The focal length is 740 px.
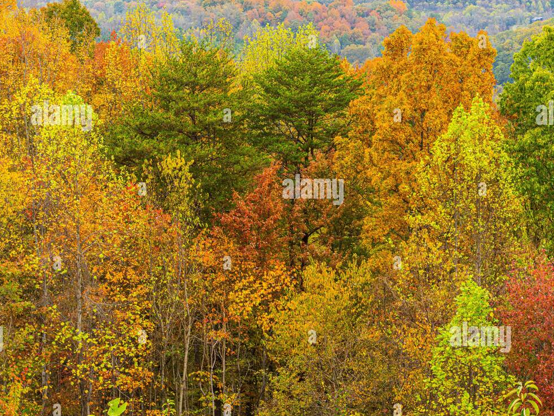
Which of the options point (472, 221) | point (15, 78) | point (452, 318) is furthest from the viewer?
point (15, 78)

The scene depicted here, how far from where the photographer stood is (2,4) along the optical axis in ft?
253

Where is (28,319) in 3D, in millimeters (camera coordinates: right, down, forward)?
(-12139, 5444, 36919)

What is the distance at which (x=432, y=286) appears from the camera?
3022 cm

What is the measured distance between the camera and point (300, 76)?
46.1 m

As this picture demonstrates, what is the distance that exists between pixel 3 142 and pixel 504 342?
30.5 meters

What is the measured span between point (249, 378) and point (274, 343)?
16.8 ft

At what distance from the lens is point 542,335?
83.8ft

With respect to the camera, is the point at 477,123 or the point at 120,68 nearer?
the point at 477,123

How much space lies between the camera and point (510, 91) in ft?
135

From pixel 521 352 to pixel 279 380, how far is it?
11918 millimetres

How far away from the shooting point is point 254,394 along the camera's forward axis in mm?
38592

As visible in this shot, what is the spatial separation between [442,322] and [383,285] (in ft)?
19.1

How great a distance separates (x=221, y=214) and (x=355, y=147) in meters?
8.13

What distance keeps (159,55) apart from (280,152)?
2008 cm

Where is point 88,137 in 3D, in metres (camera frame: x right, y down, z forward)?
(-9.66, -3.64, 38.75)

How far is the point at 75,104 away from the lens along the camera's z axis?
1492 inches

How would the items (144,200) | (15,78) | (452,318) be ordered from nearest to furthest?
(452,318) < (144,200) < (15,78)

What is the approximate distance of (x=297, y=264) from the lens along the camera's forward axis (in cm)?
3987

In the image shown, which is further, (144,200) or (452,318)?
(144,200)

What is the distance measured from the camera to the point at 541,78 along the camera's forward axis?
3891cm

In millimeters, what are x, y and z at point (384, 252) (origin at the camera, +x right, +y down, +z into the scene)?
(5258, 2198, 36203)

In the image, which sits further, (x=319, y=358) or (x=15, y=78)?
(x=15, y=78)
